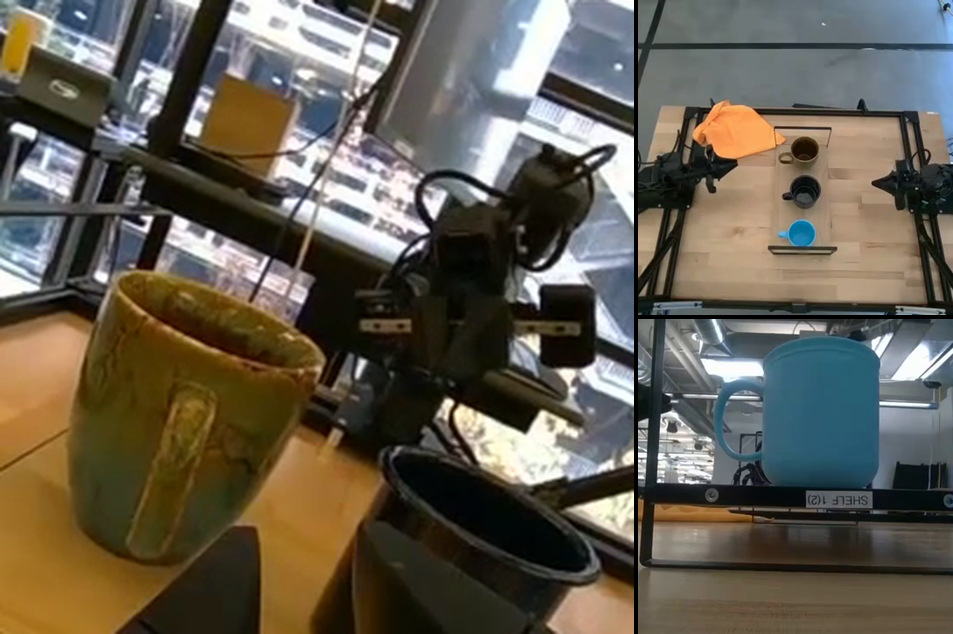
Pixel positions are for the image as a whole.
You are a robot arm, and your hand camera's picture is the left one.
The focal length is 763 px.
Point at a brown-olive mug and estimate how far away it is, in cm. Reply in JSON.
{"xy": [174, 418], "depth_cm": 29.2}
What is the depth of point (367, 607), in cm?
9.1
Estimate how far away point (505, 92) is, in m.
1.201
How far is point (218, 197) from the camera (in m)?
1.132
